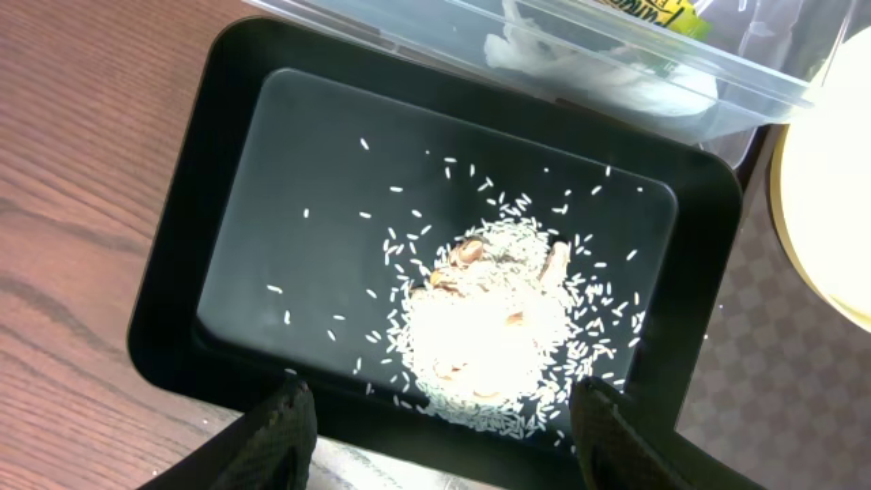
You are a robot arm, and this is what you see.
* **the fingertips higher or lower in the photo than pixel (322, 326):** Lower
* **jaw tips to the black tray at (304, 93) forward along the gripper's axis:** 189mm
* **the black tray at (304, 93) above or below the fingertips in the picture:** Above
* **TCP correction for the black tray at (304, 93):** Left: 75mm / up: 40mm
